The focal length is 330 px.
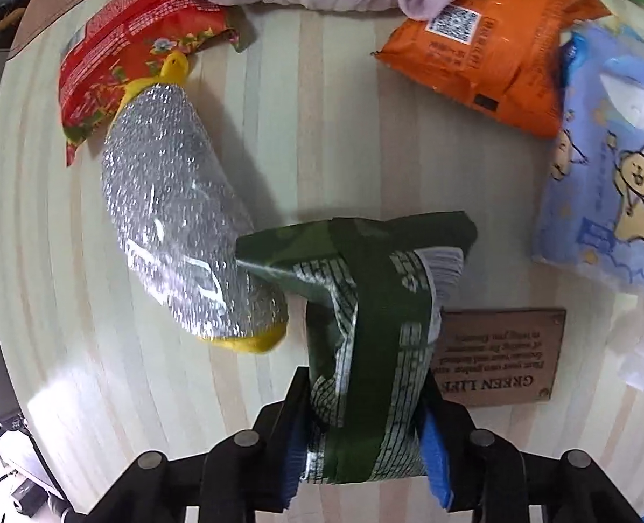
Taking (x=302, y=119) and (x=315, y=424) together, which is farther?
(x=302, y=119)

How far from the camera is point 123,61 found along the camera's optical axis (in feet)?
0.375

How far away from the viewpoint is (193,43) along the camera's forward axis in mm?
120

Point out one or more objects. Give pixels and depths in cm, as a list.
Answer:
- silver bag (180, 223): 11.0 cm
- brown tag (501, 350): 13.2 cm
- orange bag (488, 51): 8.7 cm

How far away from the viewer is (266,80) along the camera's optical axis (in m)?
0.132

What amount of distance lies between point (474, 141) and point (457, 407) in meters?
0.105

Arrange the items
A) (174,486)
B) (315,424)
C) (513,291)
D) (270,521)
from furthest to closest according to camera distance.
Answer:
(270,521)
(513,291)
(315,424)
(174,486)

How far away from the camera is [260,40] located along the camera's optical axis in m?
0.130

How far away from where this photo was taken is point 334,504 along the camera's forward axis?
0.158 m

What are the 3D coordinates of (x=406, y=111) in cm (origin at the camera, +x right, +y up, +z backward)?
(3.3, 6.4, -12.5)

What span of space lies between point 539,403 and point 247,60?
8.80 inches

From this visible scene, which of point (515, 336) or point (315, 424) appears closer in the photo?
point (315, 424)

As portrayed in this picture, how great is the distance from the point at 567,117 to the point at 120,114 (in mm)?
173

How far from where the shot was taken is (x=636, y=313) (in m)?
0.117

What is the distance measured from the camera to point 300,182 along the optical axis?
136 mm

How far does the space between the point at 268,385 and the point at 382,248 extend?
0.316ft

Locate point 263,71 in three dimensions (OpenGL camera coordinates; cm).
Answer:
(-2.9, 8.6, -13.2)

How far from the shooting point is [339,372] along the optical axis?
9.0cm
